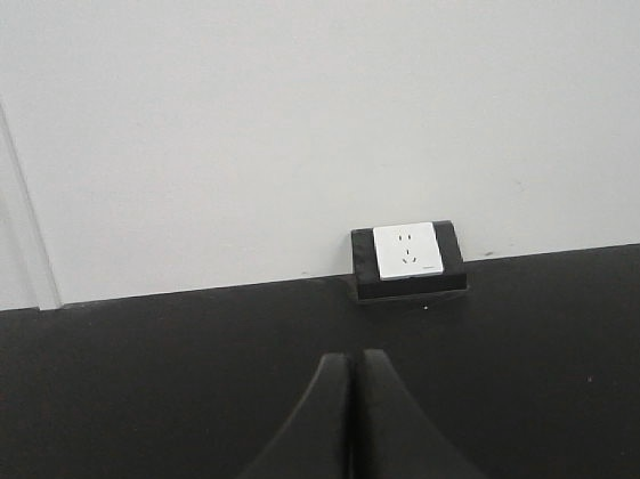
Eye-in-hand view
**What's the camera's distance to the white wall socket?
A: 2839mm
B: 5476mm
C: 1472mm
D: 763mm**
D

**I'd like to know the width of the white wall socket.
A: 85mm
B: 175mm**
A

